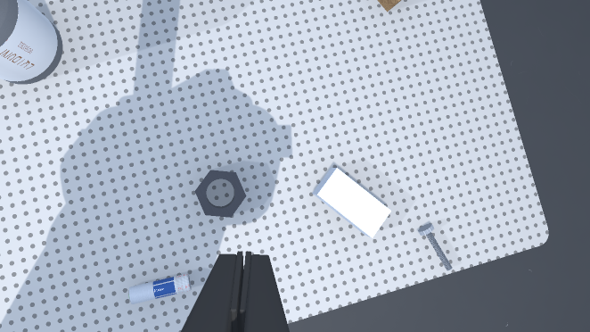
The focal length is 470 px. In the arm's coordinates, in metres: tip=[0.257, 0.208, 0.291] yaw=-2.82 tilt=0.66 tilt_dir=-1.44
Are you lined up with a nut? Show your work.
Nut: at (226, 208)
Going straight down, the gripper lands at: (222, 200)
Error right in the image ~ 0.003 m
Error up in the image ~ -0.005 m
Image right, in the arm's axes = (cos(yaw), sin(yaw)) = (cos(-2.82), sin(-2.82)) = (-0.949, -0.316)
Image up, in the arm's axes = (-sin(yaw), cos(yaw)) = (0.316, -0.949)
Move = error right * image right + error up * image up = 0.003 * (-0.949, -0.316) + (-0.005) * (0.316, -0.949) = (-0.004, 0.004) m
Target = tip + move = (0.257, 0.208) + (-0.004, 0.004) = (0.253, 0.212) m
Length of the move = sqrt((-0.004)**2 + 0.004**2) = 0.006 m
Lined up (within 0.02 m)? 0.006 < 0.02, so yes
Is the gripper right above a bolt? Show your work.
Bolt: at (434, 244)
Going straight down, the gripper lands at: (222, 200)
Error right in the image ~ 0.194 m
Error up in the image ~ -0.036 m
Image right, in the arm's axes = (cos(yaw), sin(yaw)) = (cos(-2.82), sin(-2.82)) = (-0.949, -0.316)
Image up, in the arm's axes = (-sin(yaw), cos(yaw)) = (0.316, -0.949)
Move = error right * image right + error up * image up = 0.194 * (-0.949, -0.316) + (-0.036) * (0.316, -0.949) = (-0.195, -0.027) m
Target = tip + move = (0.257, 0.208) + (-0.195, -0.027) = (0.062, 0.181) m
Length of the move = sqrt((-0.195)**2 + (-0.027)**2) = 0.197 m
Lined up (within 0.02 m)? 0.197 >= 0.02, so no
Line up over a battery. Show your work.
Battery: at (159, 288)
Going straight down, the gripper lands at: (222, 200)
Error right in the image ~ -0.051 m
Error up in the image ~ -0.073 m
Image right, in the arm's axes = (cos(yaw), sin(yaw)) = (cos(-2.82), sin(-2.82)) = (-0.949, -0.316)
Image up, in the arm's axes = (-sin(yaw), cos(yaw)) = (0.316, -0.949)
Move = error right * image right + error up * image up = -0.051 * (-0.949, -0.316) + (-0.073) * (0.316, -0.949) = (0.025, 0.085) m
Target = tip + move = (0.257, 0.208) + (0.025, 0.085) = (0.282, 0.293) m
Length of the move = sqrt(0.025**2 + 0.085**2) = 0.089 m
Lined up already (within 0.02 m)? 0.089 >= 0.02, so no
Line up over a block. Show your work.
Block: at (351, 202)
Going straight down, the gripper lands at: (222, 200)
Error right in the image ~ 0.112 m
Error up in the image ~ 0.002 m
Image right, in the arm's axes = (cos(yaw), sin(yaw)) = (cos(-2.82), sin(-2.82)) = (-0.949, -0.316)
Image up, in the arm's axes = (-sin(yaw), cos(yaw)) = (0.316, -0.949)
Move = error right * image right + error up * image up = 0.112 * (-0.949, -0.316) + 0.002 * (0.316, -0.949) = (-0.106, -0.037) m
Target = tip + move = (0.257, 0.208) + (-0.106, -0.037) = (0.151, 0.171) m
Length of the move = sqrt((-0.106)**2 + (-0.037)**2) = 0.112 m
Lined up already (within 0.02 m)? 0.112 >= 0.02, so no
